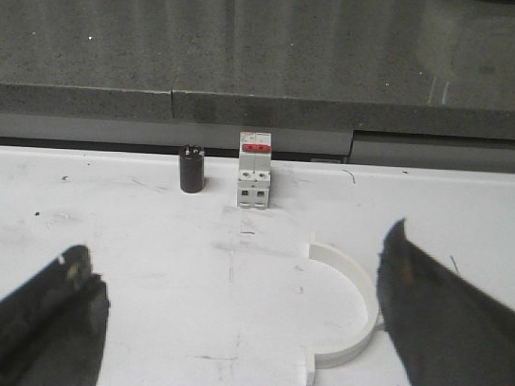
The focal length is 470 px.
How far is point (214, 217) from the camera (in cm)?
52.2
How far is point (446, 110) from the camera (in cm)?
54.7
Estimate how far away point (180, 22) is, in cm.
75.6
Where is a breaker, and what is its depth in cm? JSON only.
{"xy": [252, 184], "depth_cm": 51.3}
